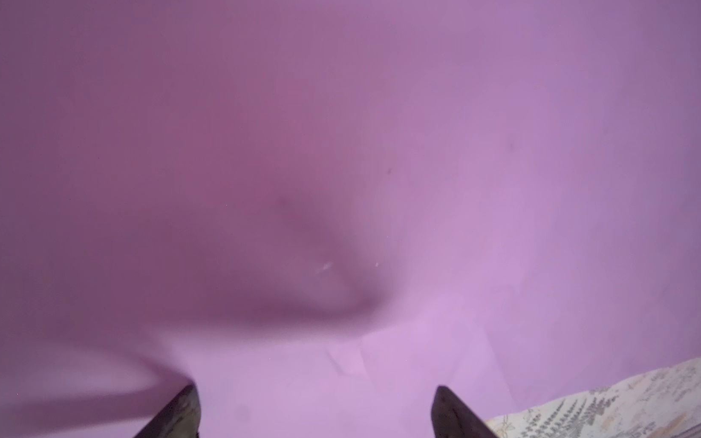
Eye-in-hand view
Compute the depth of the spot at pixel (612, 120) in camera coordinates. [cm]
About 11.4 cm
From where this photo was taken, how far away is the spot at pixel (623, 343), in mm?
About 205 mm
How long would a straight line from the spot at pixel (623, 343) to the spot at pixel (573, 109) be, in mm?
About 182 mm
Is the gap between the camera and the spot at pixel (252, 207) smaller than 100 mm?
Yes
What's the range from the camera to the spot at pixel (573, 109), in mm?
About 104 mm
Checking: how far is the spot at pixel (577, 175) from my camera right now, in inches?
About 4.6 in
